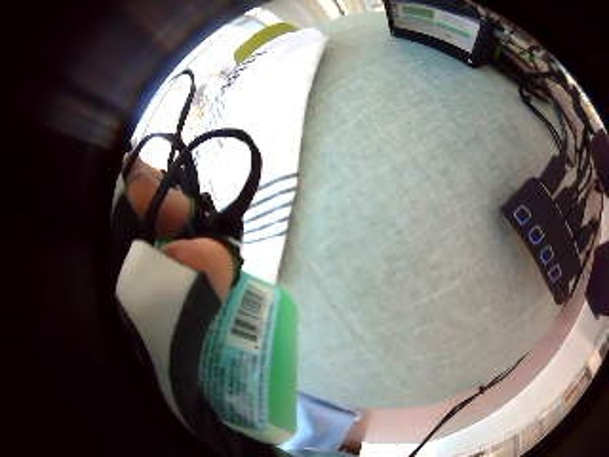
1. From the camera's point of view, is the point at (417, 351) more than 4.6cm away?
Yes.
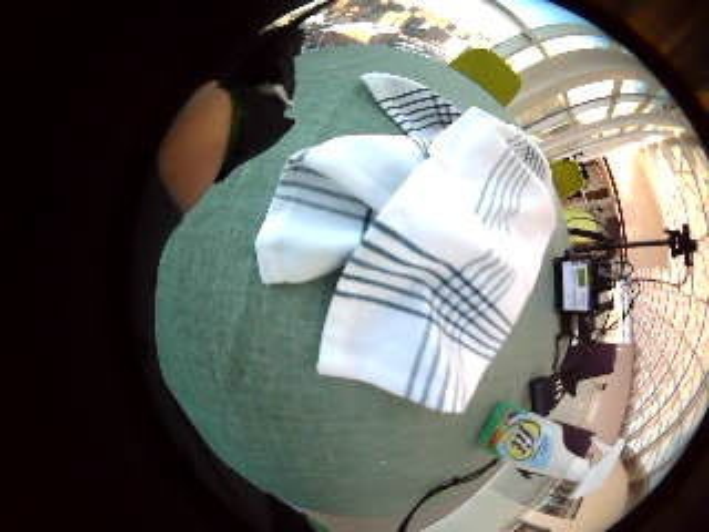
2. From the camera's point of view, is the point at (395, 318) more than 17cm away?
No.
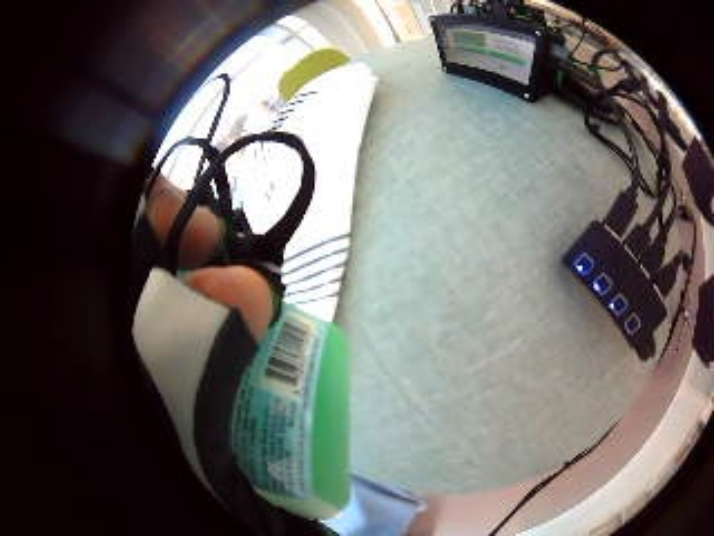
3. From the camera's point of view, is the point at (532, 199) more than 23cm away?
No.
